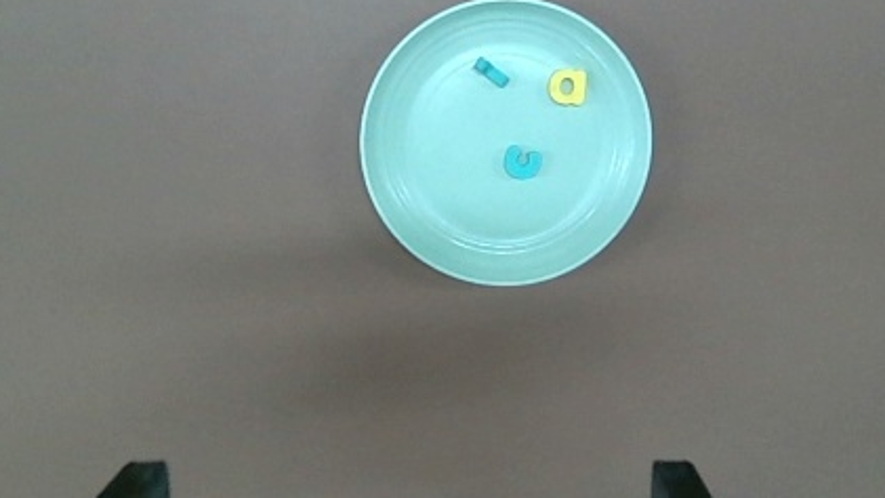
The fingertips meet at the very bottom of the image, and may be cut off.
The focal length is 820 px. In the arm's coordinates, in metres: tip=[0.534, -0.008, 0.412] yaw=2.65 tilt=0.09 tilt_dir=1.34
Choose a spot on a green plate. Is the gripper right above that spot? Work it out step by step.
Green plate: pixel (442, 120)
Going straight down, the gripper lands at: (435, 156)
Gap right in the picture ≈ 0.005 m
Gap up in the picture ≈ 0.024 m
Picture right, in the arm's axes = (cos(yaw), sin(yaw)) = (cos(2.65), sin(2.65)) = (-0.882, 0.472)
Picture up, in the arm's axes = (-sin(yaw), cos(yaw)) = (-0.472, -0.882)
Move = gap right × picture right + gap up × picture up = 0.005 × (-0.882, 0.472) + 0.024 × (-0.472, -0.882) = (-0.016, -0.019) m
Target = tip + move = (0.534, -0.008) + (-0.016, -0.019) = (0.518, -0.027) m
Length of the move = √((-0.016)² + (-0.019)²) = 0.025 m
Lined up (within 0.02 m)? 0.025 ≥ 0.02, so no
